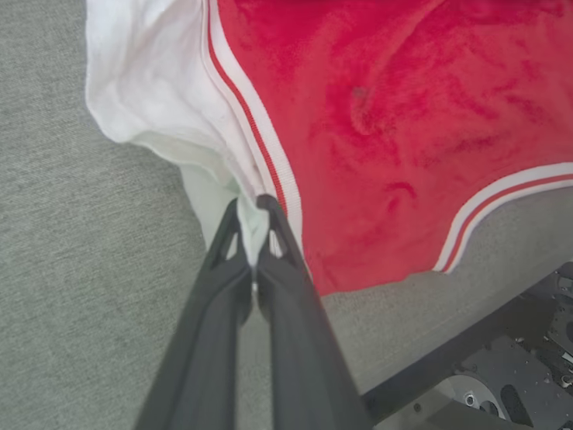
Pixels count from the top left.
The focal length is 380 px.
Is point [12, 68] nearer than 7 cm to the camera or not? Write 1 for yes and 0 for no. 0
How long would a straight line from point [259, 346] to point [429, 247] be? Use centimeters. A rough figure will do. 10 cm
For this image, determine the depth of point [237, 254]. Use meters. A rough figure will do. 0.08 m
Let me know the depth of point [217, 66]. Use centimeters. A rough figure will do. 17 cm
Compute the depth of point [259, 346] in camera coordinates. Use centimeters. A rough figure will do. 18 cm
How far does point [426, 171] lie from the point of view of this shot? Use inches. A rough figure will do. 8 in
